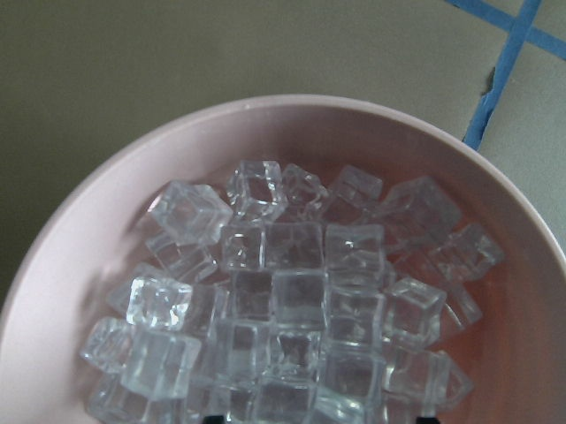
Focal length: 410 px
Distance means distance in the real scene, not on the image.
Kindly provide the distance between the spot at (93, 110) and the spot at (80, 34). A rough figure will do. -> About 4 cm, straight-line.
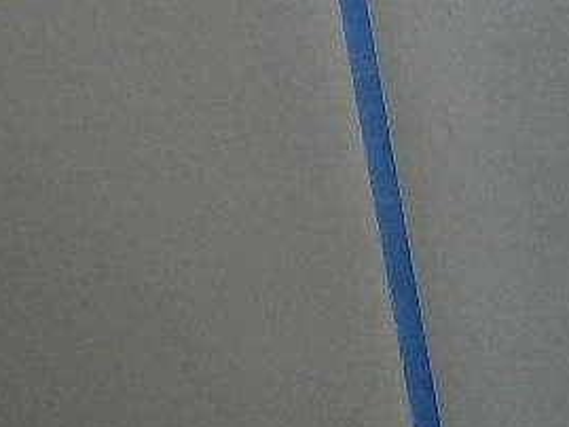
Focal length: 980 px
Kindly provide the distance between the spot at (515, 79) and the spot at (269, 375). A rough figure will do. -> About 14 cm, straight-line.
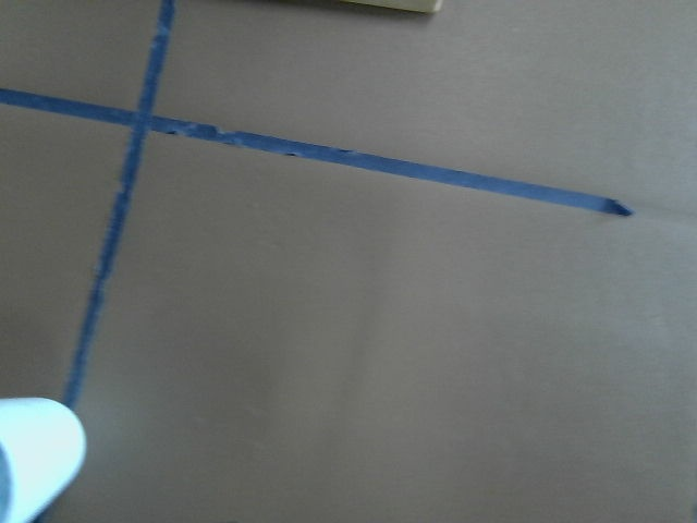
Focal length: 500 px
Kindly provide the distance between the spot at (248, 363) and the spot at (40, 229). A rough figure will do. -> About 15 cm, straight-line.
